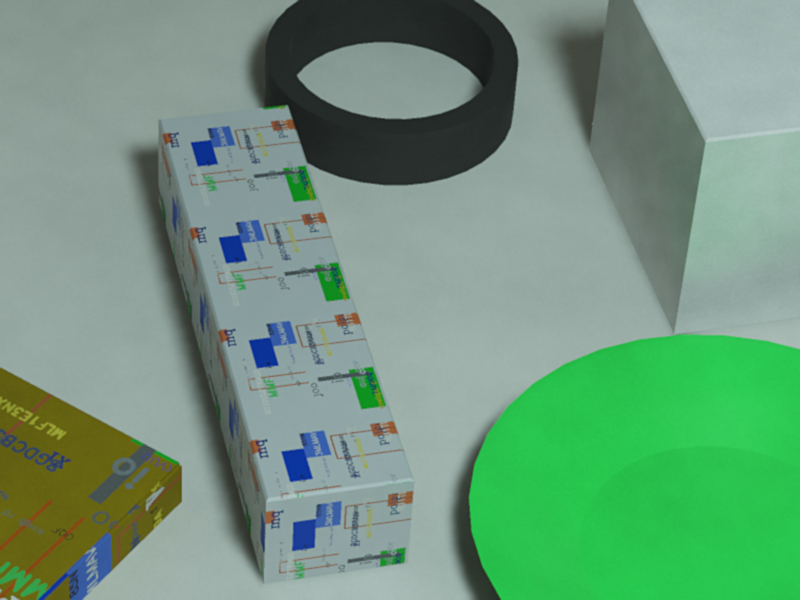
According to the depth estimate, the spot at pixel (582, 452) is 900mm from the camera.
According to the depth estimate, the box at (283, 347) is 887mm from the camera.
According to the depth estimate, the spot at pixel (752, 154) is 907mm from the camera.
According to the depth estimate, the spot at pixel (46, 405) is 892mm from the camera.
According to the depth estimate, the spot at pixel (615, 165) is 997mm from the camera.
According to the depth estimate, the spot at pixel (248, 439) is 857mm from the camera.
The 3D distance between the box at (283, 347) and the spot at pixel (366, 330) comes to 69mm.
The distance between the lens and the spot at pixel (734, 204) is 921mm.
